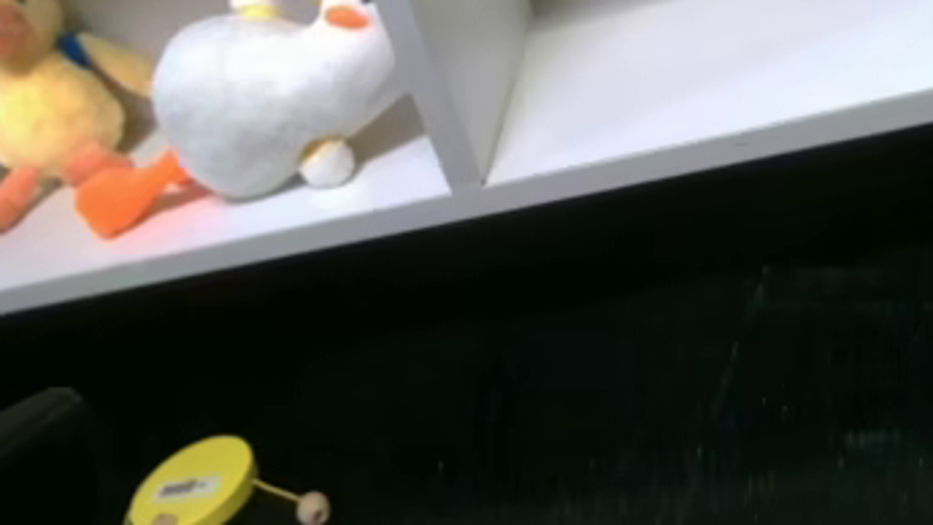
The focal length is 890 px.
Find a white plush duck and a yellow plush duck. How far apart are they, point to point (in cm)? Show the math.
White plush duck: pixel (269, 82), depth ~ 34.2 cm
Yellow plush duck: pixel (41, 93), depth ~ 44.6 cm
Difference across the image ~ 14.5 cm
Depth difference = 44.6 - 34.2 = 10.4 cm
Total distance = sqrt(difference across the image**2 + depth difference**2) = sqrt(14.5**2 + 10.4**2) = 17.8 cm
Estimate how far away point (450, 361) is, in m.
0.385
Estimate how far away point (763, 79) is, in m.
0.326
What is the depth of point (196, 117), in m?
0.348
